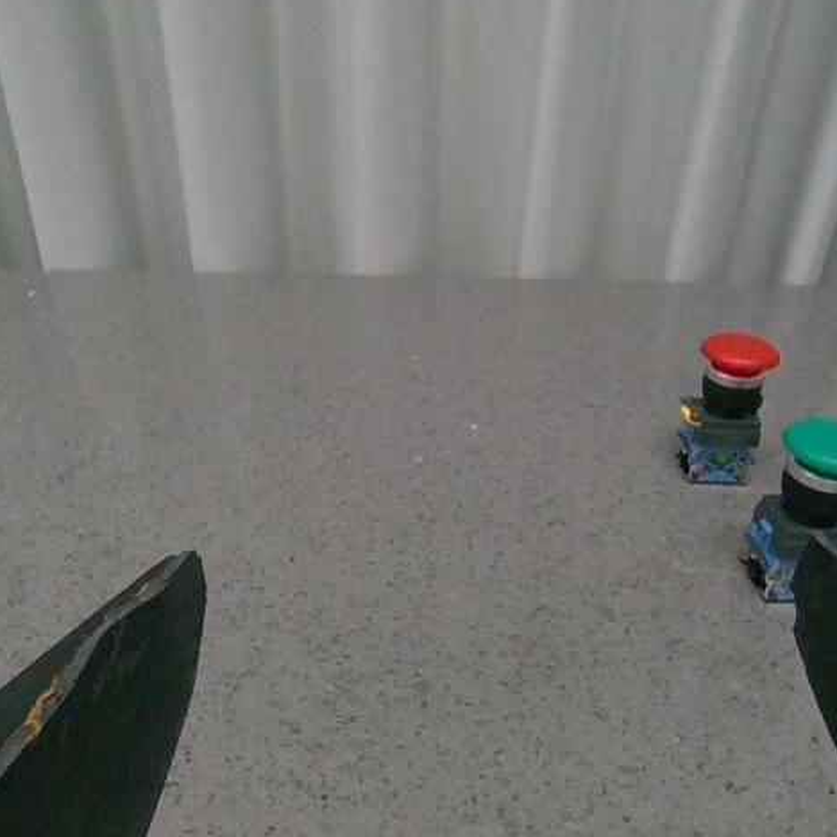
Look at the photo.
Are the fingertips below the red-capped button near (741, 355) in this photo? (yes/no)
yes
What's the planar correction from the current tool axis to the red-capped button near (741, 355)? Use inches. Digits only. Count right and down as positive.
5.9, 3.1
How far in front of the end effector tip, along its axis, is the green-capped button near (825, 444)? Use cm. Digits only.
16.2
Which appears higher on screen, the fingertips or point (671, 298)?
point (671, 298)
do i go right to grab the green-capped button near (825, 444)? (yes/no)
yes
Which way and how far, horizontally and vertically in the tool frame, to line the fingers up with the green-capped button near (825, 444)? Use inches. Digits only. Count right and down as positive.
6.0, 3.2
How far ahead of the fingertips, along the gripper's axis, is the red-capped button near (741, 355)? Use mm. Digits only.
243
